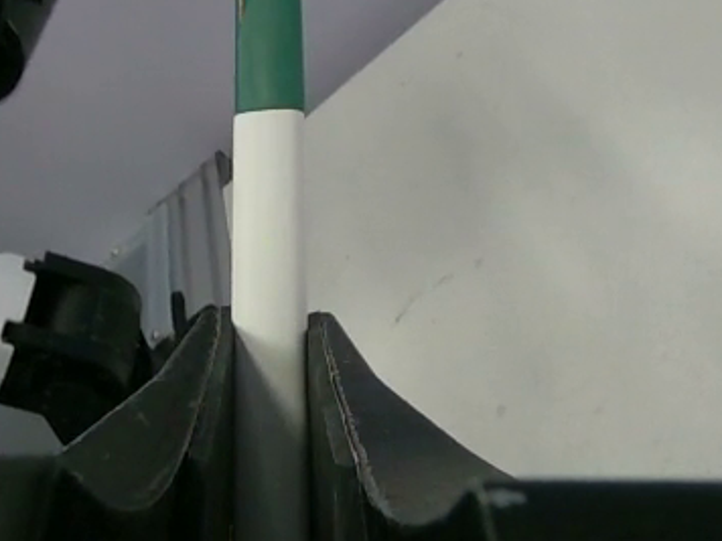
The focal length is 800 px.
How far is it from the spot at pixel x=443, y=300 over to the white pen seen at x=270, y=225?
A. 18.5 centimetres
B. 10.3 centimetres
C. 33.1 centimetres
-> C
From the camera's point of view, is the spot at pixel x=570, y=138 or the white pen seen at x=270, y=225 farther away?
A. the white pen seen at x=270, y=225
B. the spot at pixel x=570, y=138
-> B
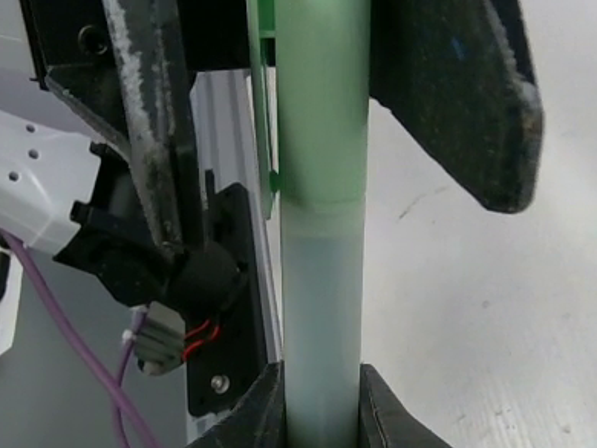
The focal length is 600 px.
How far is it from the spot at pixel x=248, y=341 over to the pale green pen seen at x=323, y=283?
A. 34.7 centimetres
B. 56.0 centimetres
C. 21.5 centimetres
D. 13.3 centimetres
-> A
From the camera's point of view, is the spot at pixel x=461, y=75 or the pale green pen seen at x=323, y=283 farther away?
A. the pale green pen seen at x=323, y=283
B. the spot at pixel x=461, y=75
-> A
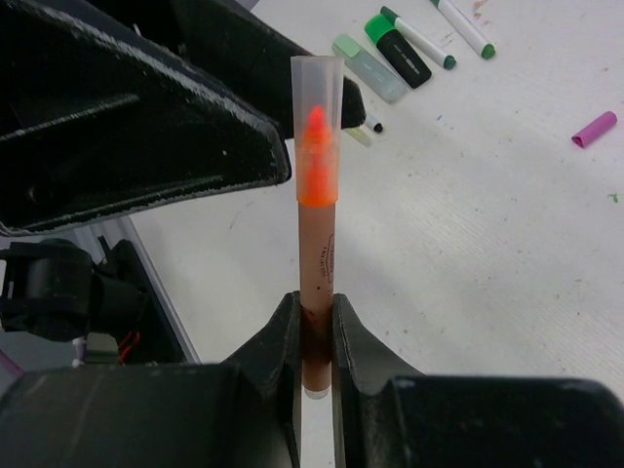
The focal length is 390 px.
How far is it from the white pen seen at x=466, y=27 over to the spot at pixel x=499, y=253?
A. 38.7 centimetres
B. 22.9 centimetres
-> B
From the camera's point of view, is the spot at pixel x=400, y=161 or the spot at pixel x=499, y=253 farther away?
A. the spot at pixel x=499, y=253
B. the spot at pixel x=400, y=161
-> B
